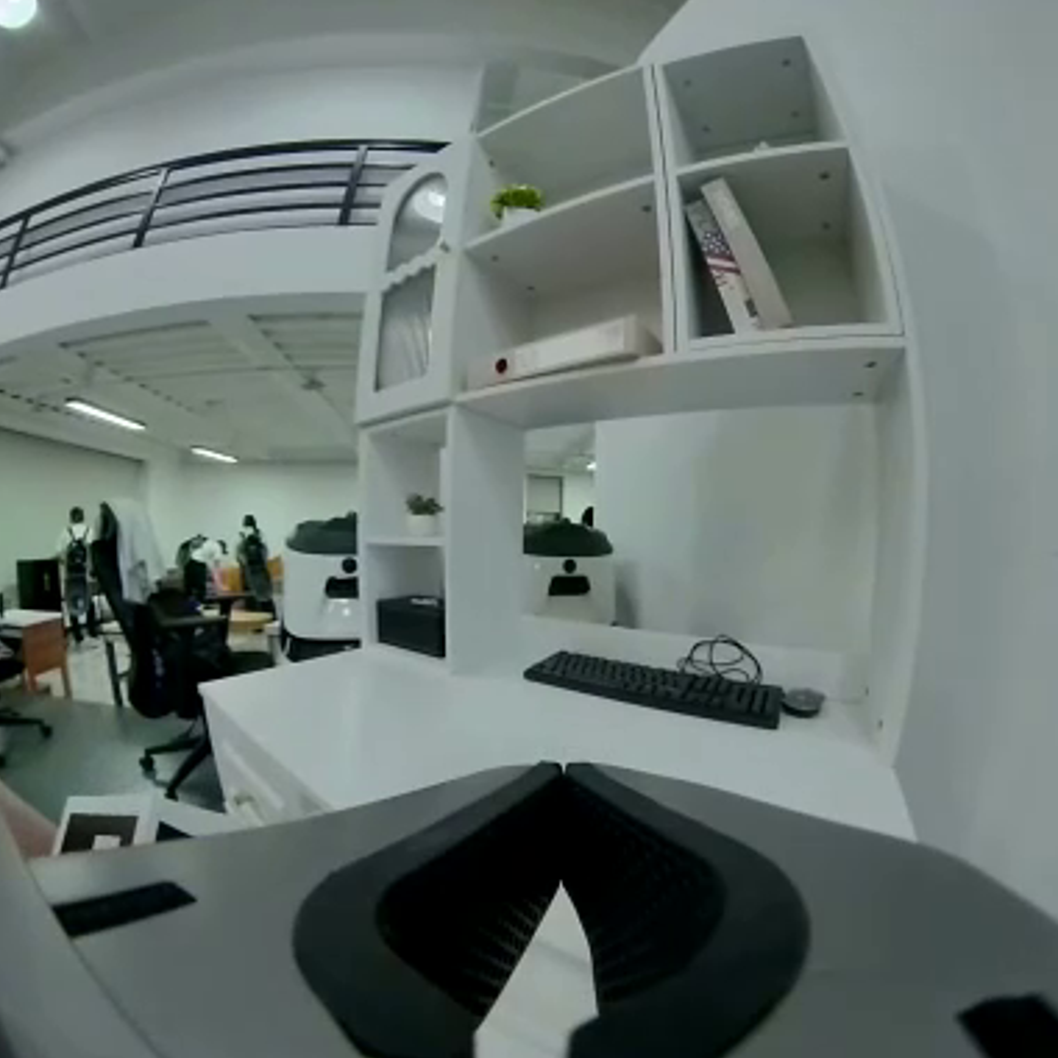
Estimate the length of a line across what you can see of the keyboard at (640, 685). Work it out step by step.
True span: about 43.8 cm
Opposite edges: (531, 667), (778, 709)
Apparent span = sqrt((778 - 531)^2 + (709 - 667)^2) = 251 px
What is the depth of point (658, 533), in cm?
152.3
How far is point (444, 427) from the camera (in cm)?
81.1
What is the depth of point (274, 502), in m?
4.79
